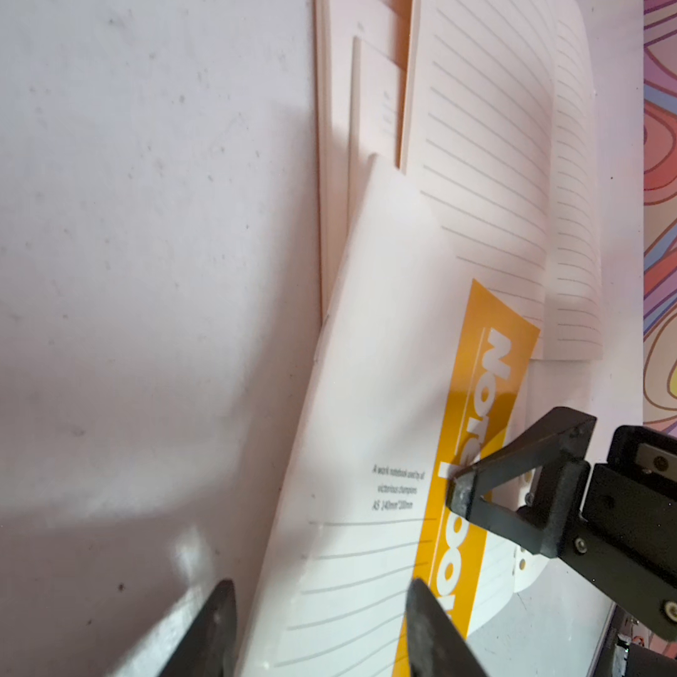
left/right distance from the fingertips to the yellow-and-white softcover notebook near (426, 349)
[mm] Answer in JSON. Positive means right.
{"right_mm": 38}
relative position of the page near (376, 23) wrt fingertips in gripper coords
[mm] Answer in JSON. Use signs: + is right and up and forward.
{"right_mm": 18, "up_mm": 119, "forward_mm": 102}
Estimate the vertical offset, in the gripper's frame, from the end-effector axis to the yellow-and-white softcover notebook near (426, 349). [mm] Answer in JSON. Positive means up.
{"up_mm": 26}
